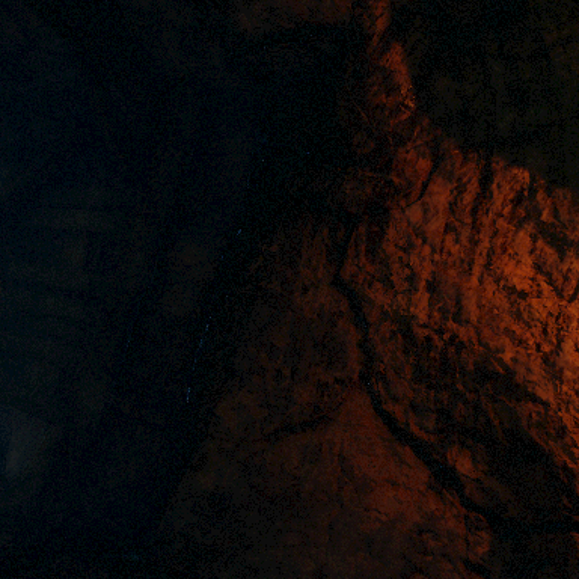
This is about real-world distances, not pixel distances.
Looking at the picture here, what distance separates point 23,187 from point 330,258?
3983mm

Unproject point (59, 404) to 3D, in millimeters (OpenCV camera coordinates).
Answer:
(-2259, 1167, 4861)

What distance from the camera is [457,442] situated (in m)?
3.27

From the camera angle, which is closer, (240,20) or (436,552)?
(436,552)

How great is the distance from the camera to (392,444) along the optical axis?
3551 mm

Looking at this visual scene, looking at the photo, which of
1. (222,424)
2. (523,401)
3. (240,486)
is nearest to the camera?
(523,401)

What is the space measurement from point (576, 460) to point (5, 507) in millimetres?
4532

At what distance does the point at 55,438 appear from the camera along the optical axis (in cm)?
463

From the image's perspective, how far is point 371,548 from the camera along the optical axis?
11.0ft

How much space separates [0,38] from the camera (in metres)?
5.50

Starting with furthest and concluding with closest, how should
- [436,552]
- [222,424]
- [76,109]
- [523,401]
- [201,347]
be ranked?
[76,109]
[201,347]
[222,424]
[436,552]
[523,401]

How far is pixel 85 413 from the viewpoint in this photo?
170 inches

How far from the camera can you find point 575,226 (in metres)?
3.15

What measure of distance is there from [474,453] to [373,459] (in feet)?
2.51

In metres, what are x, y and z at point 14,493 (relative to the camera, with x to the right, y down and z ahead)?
(-2.44, 1.85, 4.34)

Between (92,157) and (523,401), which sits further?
(92,157)

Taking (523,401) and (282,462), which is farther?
(282,462)

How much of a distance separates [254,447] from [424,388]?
1.44 meters

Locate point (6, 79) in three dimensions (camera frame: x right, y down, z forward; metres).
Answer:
(-3.10, -2.29, 5.80)

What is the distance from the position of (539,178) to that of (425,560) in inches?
111

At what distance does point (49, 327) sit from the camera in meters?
5.38

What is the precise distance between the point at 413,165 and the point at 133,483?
3.74 metres

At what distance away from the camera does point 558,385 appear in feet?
9.40
